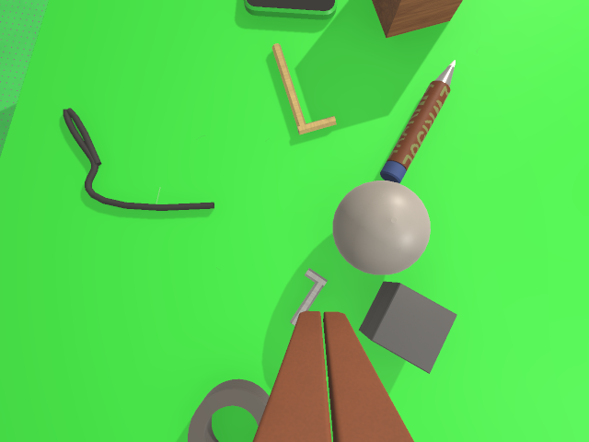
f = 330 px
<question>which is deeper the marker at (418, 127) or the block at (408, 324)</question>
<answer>The marker.</answer>
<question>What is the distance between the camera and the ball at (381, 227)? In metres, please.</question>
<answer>0.174m.</answer>
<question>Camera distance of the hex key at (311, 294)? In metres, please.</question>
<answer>0.218m.</answer>
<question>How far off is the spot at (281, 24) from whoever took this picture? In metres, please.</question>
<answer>0.254m.</answer>
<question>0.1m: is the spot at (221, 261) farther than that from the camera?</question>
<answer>Yes.</answer>
